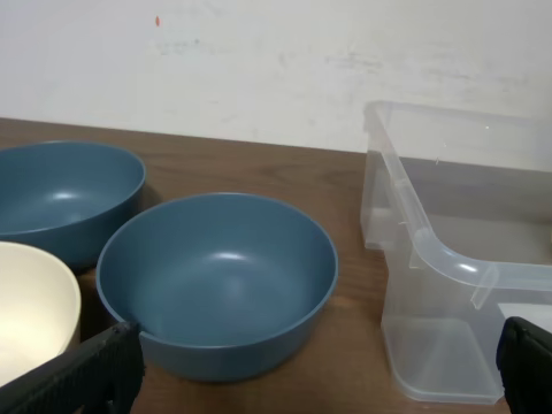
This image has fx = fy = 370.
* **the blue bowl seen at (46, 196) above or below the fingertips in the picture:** above
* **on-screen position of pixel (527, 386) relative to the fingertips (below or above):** below
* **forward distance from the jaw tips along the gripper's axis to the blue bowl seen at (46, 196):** 29.0 cm
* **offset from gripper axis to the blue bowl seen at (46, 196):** 28.6 cm left, 9.1 cm down
